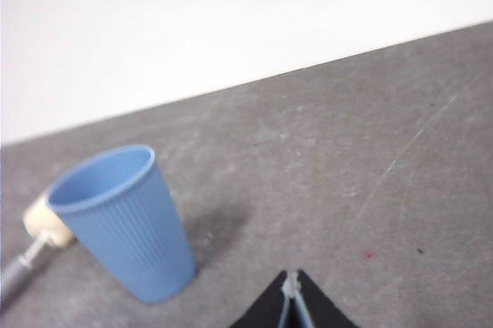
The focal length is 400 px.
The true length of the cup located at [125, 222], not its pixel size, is 12 cm.
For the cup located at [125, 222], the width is 7 cm.
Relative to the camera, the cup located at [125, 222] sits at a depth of 27 cm.
